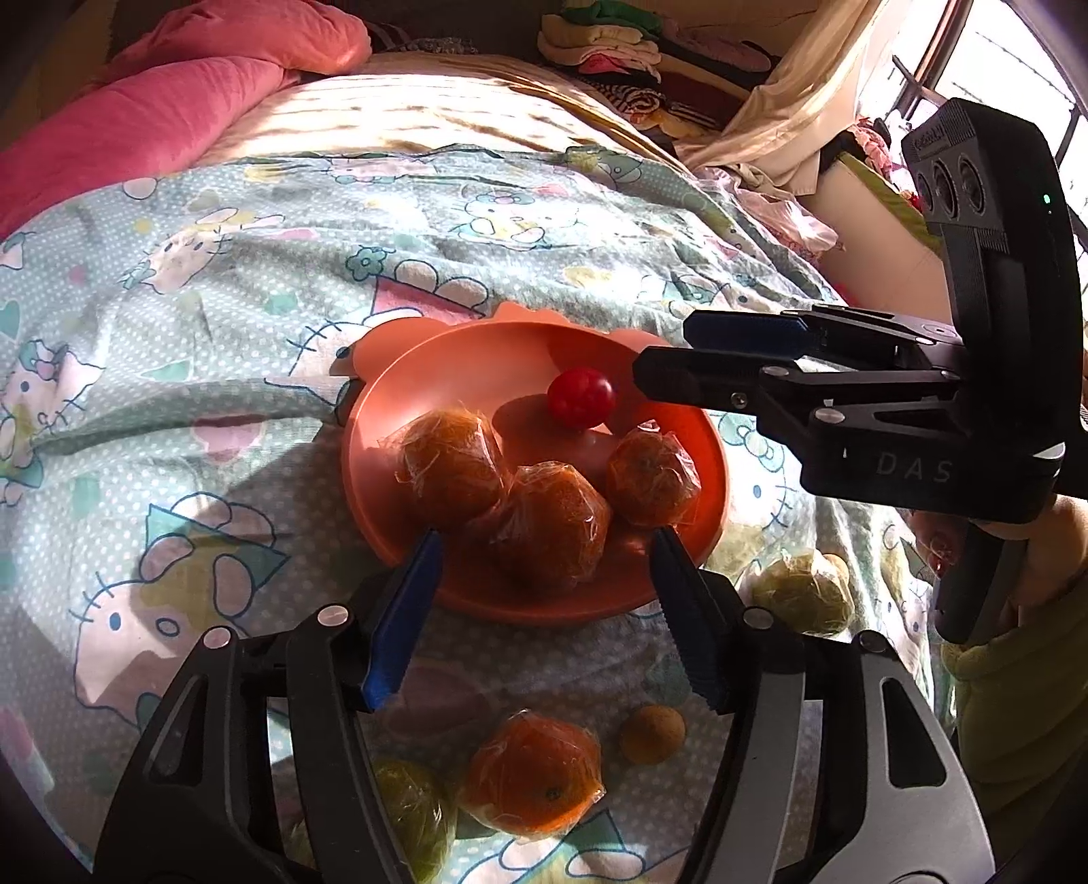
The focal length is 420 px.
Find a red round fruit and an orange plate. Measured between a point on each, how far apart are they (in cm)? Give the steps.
Red round fruit: pixel (581, 398), depth ~ 18.1 cm
Orange plate: pixel (435, 380), depth ~ 17.5 cm
Difference across the image ~ 6.3 cm
Depth difference = 18.1 - 17.5 = 0.6 cm
Total distance = sqrt(difference across the image**2 + depth difference**2) = sqrt(6.3**2 + 0.6**2) = 6.3 cm
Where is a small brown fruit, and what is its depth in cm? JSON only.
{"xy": [652, 734], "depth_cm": 11.5}
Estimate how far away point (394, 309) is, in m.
0.198
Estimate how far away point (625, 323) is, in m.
0.221
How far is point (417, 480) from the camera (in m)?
0.131
